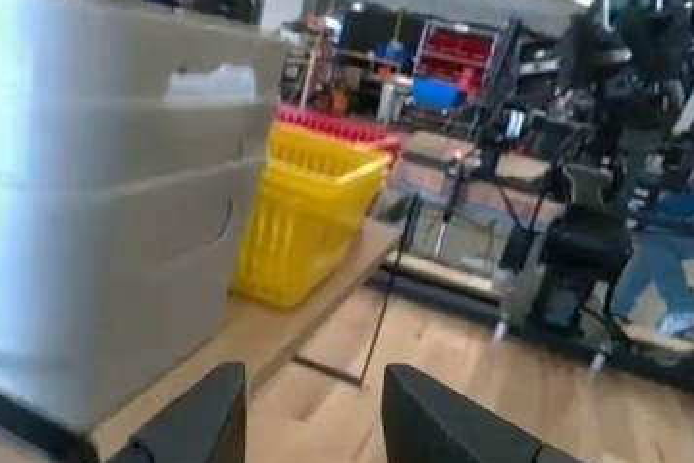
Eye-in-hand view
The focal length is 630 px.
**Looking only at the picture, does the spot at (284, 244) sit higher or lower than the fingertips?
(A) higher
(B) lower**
(A)

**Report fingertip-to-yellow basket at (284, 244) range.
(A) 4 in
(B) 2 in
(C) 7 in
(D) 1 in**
(C)

